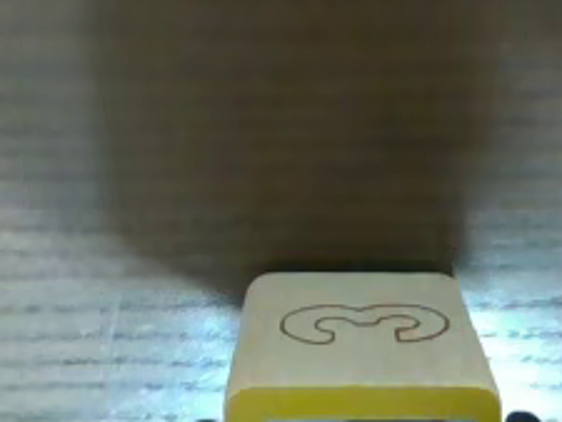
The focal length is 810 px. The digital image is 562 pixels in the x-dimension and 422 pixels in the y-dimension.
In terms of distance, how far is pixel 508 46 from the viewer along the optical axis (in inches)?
4.08

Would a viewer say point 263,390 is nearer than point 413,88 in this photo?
Yes

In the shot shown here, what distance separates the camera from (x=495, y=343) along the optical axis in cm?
11.7

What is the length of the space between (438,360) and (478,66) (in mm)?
40

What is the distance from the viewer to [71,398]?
124 millimetres

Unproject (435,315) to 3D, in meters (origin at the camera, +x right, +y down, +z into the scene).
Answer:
(0.019, 0.013, 0.098)

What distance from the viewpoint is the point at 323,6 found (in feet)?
0.339

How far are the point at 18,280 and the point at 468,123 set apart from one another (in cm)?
6.6

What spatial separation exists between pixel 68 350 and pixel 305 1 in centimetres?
6.1

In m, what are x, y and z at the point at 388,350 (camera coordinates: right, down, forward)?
(0.012, 0.016, 0.091)

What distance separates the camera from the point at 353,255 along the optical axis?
0.114 m

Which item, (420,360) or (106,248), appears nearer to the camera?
(420,360)

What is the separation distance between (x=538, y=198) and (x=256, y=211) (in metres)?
0.039

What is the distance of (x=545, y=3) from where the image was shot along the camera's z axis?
4.00 inches

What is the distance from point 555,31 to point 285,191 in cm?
4.2

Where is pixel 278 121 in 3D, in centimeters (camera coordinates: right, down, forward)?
(0.0, -1.2, 10.9)

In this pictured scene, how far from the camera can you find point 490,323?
0.116 meters

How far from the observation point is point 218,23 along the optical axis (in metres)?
0.105

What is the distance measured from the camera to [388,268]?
0.114 meters

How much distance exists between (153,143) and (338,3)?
0.031 metres
